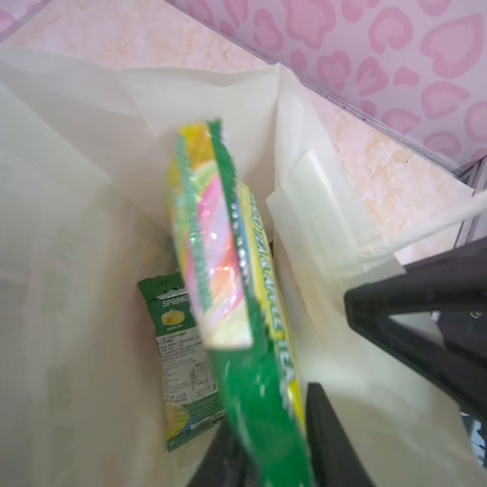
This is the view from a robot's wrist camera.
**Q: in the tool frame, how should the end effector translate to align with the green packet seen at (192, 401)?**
7 centimetres left; 13 centimetres down

